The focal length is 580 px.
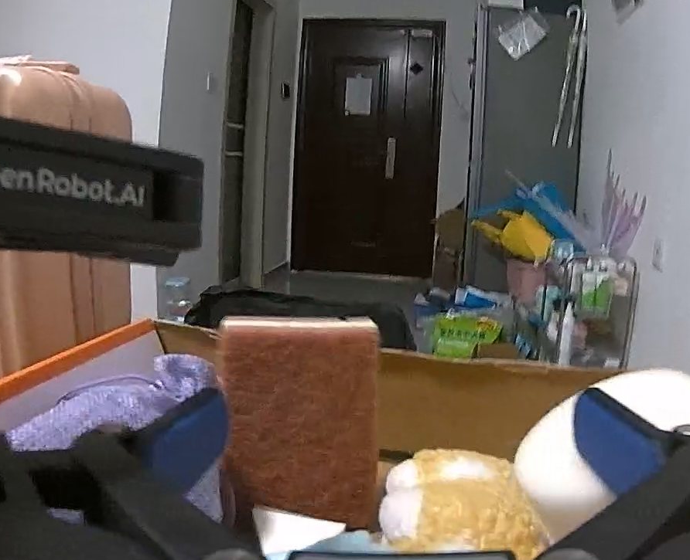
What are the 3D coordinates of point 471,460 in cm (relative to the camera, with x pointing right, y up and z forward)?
(4.8, -7.1, 21.3)

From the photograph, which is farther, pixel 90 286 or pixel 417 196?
pixel 417 196

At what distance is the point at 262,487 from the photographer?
0.239 metres

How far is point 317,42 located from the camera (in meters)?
4.483

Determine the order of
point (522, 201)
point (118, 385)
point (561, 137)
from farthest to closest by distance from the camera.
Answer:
point (561, 137) → point (522, 201) → point (118, 385)

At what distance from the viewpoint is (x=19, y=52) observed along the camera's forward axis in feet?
8.400

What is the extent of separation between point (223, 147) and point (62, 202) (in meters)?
3.496

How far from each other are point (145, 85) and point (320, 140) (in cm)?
227.9

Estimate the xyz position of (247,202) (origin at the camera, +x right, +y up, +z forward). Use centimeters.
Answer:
(-67.6, 52.9, 393.3)

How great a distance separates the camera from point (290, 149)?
180.77 inches

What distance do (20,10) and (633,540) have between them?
134.10 inches

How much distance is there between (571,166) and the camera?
2.694 metres

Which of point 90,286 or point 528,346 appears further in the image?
point 528,346

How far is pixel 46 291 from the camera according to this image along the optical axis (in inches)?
13.76

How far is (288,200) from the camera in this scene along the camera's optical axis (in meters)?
4.689

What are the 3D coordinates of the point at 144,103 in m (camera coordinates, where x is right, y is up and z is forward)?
(-0.959, 0.818, 2.509)

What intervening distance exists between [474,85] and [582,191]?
756 mm

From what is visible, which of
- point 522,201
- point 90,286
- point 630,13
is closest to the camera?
point 90,286

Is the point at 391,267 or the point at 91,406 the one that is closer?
the point at 91,406

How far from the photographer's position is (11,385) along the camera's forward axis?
0.239m

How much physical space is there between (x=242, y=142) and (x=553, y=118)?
211.2cm

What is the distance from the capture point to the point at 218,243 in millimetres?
3546

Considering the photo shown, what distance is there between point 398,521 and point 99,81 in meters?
2.847
